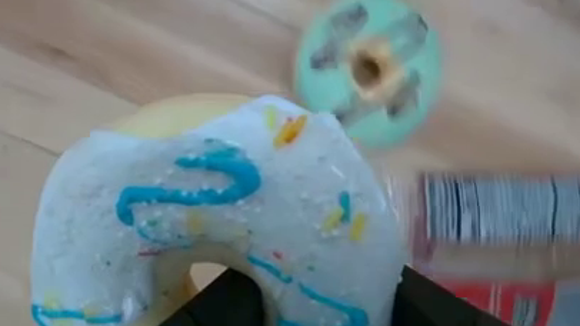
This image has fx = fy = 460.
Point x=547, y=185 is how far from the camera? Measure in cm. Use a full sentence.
The z-distance from the camera to point x=547, y=185 is 29.8 centimetres.
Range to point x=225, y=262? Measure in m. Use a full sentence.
The z-distance from the camera to point x=225, y=262 is 0.085 metres.
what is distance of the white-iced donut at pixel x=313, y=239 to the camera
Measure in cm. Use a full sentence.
In camera coordinates, the white-iced donut at pixel x=313, y=239 has a depth of 8.0 centimetres.
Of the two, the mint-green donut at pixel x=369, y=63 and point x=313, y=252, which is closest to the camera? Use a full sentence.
Comparing the mint-green donut at pixel x=369, y=63 and point x=313, y=252, the smaller distance from the camera belongs to point x=313, y=252.
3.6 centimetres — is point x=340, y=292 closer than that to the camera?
No.
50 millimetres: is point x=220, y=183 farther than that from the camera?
Yes.
